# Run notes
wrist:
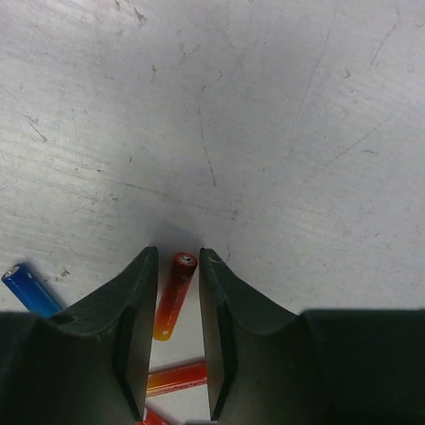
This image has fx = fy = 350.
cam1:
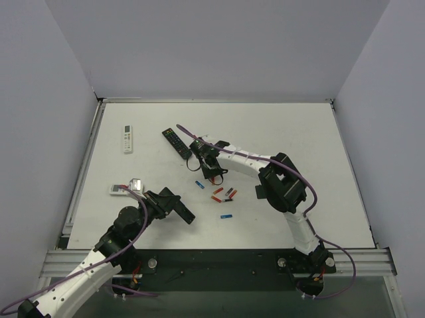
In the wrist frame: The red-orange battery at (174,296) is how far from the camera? approx. 15.1 cm
